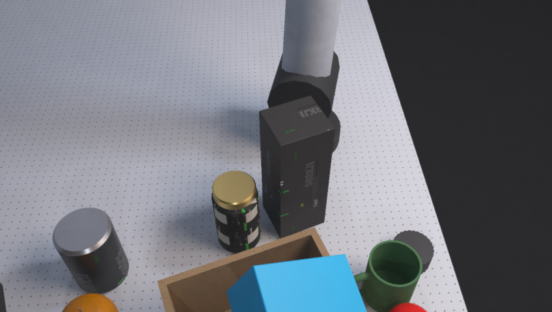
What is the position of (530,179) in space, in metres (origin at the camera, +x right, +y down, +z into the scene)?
(0.970, 0.091, 1.933)

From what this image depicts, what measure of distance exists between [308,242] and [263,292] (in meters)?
0.18

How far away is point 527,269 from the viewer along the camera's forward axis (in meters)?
1.68

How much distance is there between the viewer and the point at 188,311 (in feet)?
2.12

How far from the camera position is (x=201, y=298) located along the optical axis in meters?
0.63

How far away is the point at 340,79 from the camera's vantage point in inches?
40.05

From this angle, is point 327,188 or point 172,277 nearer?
point 172,277

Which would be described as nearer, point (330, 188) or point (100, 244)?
point (100, 244)

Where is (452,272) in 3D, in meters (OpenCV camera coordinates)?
(0.253, 0.167, 0.726)

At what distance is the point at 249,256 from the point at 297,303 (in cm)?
13.8

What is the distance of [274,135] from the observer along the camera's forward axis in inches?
24.58

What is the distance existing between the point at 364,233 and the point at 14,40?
87.0cm

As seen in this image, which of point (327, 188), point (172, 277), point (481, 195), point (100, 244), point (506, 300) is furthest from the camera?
point (481, 195)

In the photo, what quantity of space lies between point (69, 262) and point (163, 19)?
0.69 metres

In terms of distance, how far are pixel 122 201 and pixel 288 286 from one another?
420 mm

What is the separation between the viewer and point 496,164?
6.519 ft

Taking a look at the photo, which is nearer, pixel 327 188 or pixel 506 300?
pixel 327 188

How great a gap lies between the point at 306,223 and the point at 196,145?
0.26 metres

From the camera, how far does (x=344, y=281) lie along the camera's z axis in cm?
52.1

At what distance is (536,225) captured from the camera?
1.79 meters

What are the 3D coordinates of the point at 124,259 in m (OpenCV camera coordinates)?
(-0.212, 0.144, 0.705)

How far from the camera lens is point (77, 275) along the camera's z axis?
2.184 feet

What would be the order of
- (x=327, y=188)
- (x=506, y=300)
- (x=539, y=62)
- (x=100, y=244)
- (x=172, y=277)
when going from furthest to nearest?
(x=539, y=62), (x=506, y=300), (x=327, y=188), (x=100, y=244), (x=172, y=277)
